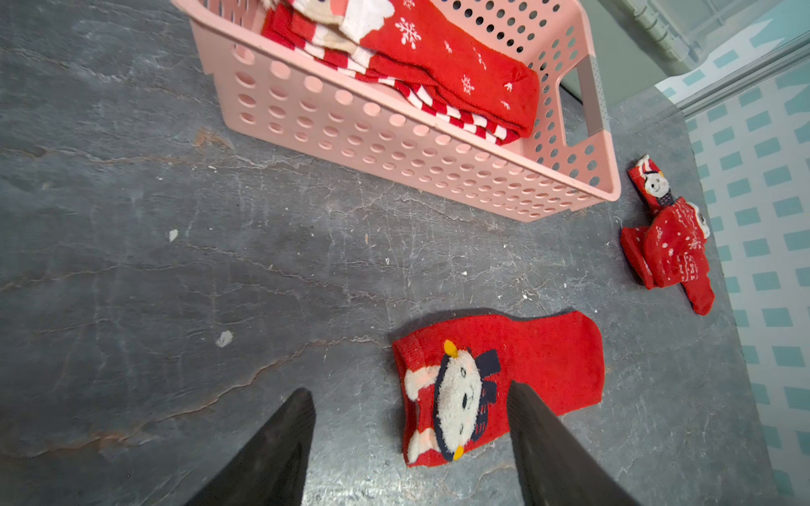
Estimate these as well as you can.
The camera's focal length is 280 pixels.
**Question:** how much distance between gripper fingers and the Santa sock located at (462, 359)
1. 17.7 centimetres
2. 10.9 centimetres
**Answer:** 2

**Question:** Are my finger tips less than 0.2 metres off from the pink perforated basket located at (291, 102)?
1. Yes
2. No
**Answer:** 1

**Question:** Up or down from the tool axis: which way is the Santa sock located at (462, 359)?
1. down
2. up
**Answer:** 1

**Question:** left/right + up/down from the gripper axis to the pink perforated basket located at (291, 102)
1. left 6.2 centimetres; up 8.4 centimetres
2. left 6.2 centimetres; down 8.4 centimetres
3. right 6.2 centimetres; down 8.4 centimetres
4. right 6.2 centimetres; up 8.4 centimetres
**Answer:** 1

